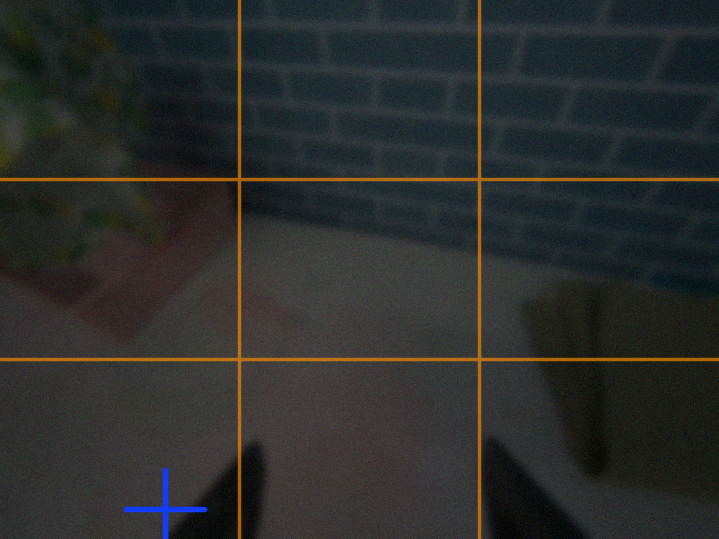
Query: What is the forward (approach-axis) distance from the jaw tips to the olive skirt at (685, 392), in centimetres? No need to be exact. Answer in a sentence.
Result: The approach depth from the fingertips to the olive skirt at (685, 392) is about 14 cm.
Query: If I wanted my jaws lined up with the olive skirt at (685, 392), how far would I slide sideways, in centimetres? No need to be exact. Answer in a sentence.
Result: The left/right gap between the gripper fingers and the olive skirt at (685, 392) measures 29 cm to the right.
